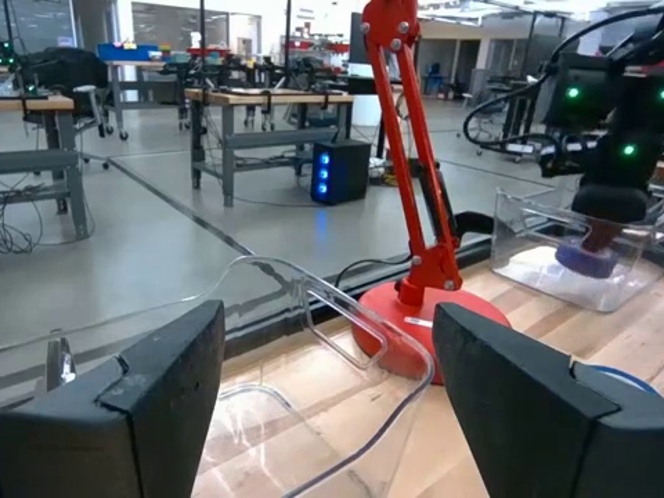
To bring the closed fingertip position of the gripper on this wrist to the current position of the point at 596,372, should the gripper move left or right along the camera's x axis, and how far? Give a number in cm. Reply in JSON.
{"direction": "right", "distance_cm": 4.1}

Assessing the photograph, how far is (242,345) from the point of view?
392 millimetres

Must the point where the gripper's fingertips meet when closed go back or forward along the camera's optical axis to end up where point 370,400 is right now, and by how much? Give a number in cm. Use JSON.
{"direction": "forward", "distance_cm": 24.1}

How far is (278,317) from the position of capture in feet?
1.38

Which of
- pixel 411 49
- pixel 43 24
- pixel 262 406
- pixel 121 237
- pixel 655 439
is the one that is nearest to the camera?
pixel 655 439

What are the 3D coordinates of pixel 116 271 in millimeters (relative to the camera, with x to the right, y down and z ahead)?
(-1196, 127, 2391)

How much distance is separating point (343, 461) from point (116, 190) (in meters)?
3.85

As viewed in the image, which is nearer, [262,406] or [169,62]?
[262,406]

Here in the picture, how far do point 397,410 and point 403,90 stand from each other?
280 mm

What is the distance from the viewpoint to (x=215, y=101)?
292.2 centimetres

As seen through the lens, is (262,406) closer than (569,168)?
Yes

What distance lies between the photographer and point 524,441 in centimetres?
7.6

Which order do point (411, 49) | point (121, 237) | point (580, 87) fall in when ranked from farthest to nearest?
point (121, 237) > point (580, 87) > point (411, 49)

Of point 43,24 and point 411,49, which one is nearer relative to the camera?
point 411,49

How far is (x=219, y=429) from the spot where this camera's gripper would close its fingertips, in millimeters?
239

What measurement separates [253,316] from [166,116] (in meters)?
5.08

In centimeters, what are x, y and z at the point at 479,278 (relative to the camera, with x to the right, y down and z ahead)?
(18.4, 3.8, 58.0)

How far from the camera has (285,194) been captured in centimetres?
384.7

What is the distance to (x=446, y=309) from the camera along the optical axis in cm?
10.5

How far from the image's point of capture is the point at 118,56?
134.37 inches

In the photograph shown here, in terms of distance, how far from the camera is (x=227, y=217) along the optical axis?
321.9 centimetres

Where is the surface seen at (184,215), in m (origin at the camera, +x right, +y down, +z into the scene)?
(-1.113, -0.255, 3.298)

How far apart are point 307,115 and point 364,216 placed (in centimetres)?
97.0

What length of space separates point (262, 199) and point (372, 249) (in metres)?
1.20

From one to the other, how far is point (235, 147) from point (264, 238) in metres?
0.77

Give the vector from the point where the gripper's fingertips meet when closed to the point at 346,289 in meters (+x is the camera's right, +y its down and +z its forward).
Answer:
(0.014, 0.024, 0.379)

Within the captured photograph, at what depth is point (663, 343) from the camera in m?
0.47
